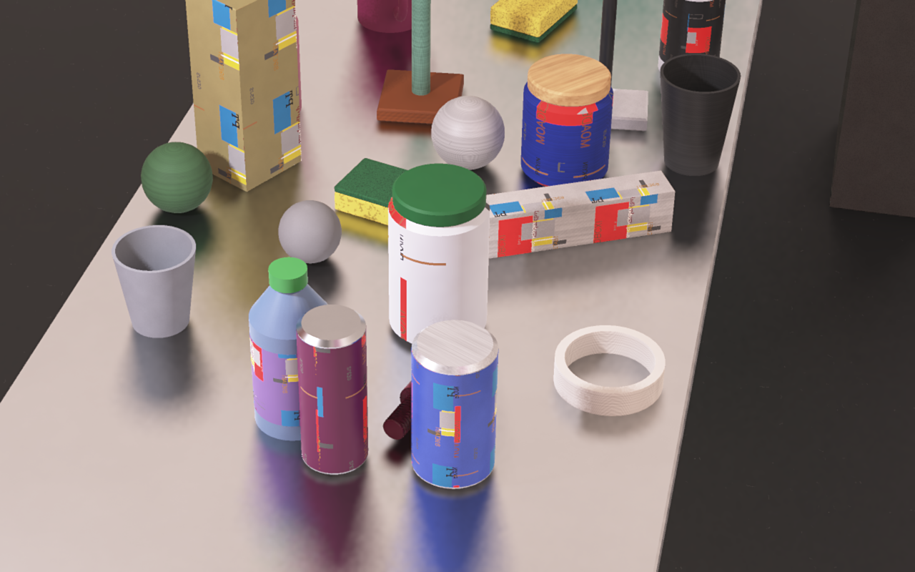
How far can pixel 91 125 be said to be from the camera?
338.9cm

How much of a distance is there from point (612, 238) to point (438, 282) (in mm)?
247

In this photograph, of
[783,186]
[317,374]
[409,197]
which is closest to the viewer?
[317,374]

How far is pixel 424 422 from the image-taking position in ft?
4.808

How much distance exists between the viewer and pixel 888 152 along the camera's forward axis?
10.242 ft

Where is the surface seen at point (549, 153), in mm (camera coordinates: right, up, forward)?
(87, 126, 1822)

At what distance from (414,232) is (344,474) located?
20.9 cm

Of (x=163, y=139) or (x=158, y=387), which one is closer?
(x=158, y=387)

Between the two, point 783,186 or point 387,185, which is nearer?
point 387,185

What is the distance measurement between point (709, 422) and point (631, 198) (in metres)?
1.052

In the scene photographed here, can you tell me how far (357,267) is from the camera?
1739 mm

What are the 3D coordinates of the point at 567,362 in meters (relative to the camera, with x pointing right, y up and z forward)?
(0.094, -0.065, 1.622)

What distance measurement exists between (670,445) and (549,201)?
0.990 feet

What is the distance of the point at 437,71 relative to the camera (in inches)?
80.01

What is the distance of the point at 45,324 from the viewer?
114.80 inches

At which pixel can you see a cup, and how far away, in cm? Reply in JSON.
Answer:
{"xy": [696, 111], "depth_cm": 181.9}

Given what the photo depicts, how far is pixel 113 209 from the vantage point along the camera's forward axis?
3175 millimetres

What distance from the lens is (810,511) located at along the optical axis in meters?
2.601
